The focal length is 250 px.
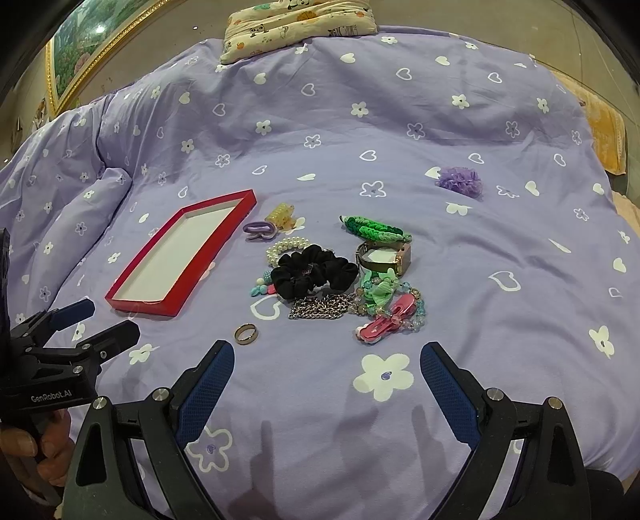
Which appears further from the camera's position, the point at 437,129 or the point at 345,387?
the point at 437,129

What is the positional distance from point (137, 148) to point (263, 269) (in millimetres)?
763

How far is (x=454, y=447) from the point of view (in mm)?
111

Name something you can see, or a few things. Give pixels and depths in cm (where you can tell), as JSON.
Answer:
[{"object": "black scrunchie", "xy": [314, 270], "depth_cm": 24.0}, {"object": "empty red tray", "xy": [140, 306], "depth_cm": 26.6}, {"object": "green braided band", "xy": [376, 228]}, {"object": "watch", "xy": [383, 256]}, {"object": "patterned pillow", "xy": [300, 20]}, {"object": "metal ring", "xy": [246, 334]}]

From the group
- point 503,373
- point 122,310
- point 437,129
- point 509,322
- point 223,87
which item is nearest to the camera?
point 503,373

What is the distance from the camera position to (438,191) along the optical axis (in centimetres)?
33.8

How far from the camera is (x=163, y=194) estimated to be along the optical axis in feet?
1.92

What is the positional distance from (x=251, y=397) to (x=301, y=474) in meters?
0.07

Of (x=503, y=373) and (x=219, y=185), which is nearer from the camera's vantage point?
(x=503, y=373)

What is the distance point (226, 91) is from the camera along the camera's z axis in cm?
48.5

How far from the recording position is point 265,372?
0.18 m

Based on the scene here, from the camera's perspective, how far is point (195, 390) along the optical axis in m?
0.07

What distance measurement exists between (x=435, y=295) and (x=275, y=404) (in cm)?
16.7

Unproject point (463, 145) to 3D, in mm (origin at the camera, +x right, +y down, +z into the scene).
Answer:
(309, -289, 432)

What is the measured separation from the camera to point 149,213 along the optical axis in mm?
552

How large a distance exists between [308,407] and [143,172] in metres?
0.90

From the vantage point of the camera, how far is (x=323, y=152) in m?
0.50

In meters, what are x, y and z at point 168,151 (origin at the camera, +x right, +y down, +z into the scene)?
(-0.472, -0.370, 0.565)
